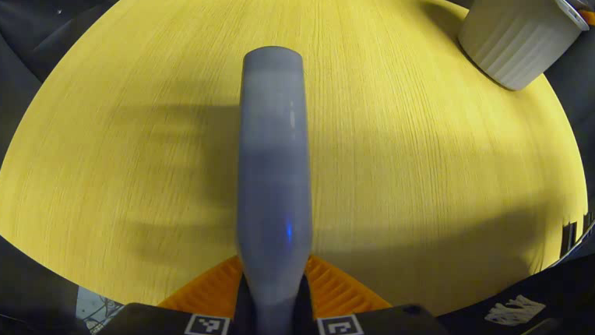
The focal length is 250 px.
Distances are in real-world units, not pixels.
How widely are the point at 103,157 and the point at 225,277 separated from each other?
0.577 ft

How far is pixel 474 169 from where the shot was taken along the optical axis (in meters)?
0.221

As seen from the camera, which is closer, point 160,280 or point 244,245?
point 244,245

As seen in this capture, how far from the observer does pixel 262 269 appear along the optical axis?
4.00 inches

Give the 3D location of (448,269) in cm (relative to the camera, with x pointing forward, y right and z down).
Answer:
(17.7, 13.8, 10.8)

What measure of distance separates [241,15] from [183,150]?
0.774 feet

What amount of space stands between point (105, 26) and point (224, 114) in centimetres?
32.6

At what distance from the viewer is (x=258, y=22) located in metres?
0.272

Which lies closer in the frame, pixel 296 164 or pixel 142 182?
pixel 296 164

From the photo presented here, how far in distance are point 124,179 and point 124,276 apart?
9.6 centimetres

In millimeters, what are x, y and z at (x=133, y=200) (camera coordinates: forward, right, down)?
(173, -134, 35)

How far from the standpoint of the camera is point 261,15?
0.917ft

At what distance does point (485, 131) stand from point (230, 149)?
0.296 m

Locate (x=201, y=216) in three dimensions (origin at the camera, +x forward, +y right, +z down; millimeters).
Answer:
(177, -72, 44)

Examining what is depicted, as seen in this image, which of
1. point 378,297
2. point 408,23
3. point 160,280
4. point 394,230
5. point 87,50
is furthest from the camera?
point 408,23

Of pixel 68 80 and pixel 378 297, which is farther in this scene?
pixel 68 80

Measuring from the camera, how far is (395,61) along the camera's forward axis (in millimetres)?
269

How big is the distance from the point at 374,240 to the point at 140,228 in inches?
7.27

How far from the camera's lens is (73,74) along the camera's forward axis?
0.214 meters

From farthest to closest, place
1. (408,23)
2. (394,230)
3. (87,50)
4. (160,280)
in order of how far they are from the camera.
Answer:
(408,23) > (87,50) > (394,230) > (160,280)

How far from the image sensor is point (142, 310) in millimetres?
65

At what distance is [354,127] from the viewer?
223 mm

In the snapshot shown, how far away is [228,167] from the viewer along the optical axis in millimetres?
195
